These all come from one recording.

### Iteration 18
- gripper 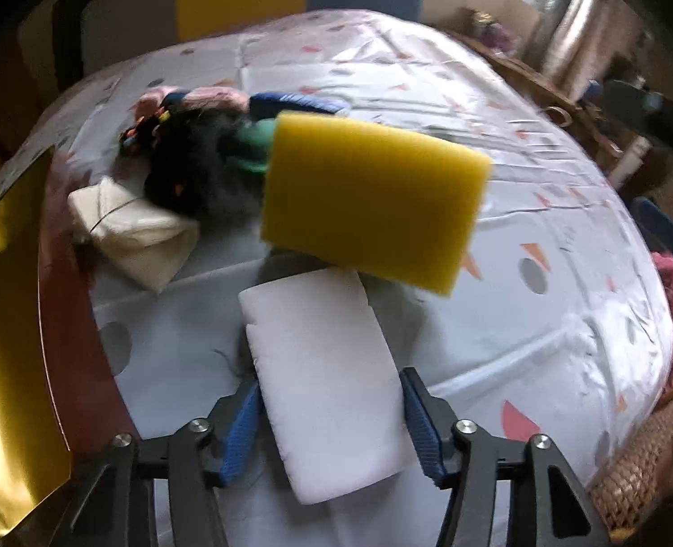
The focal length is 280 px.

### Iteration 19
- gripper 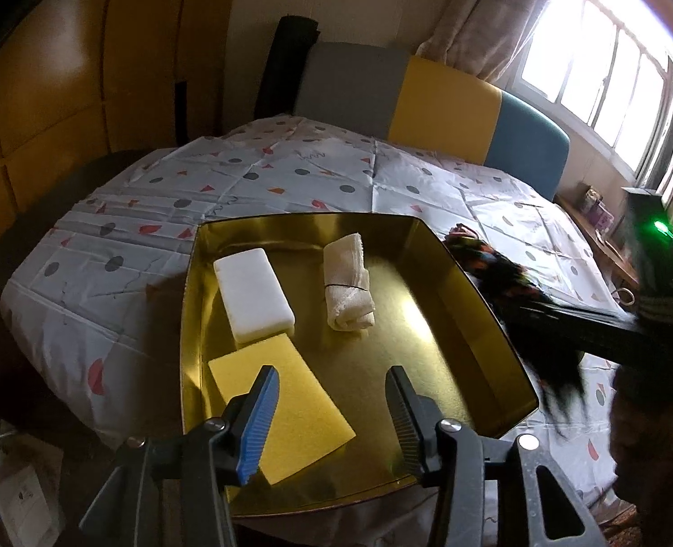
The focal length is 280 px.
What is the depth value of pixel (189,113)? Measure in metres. About 0.945m.
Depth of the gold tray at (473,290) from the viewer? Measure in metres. About 0.265m.
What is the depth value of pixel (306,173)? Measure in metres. About 0.508m.
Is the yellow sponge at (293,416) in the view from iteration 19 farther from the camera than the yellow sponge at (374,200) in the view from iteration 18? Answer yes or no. Yes.
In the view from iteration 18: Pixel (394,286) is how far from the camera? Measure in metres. About 0.155m.
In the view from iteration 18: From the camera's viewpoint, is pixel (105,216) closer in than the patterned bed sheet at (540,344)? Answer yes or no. Yes.
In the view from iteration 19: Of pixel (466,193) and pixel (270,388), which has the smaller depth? Pixel (270,388).
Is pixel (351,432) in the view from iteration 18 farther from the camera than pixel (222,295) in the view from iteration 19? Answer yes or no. No.
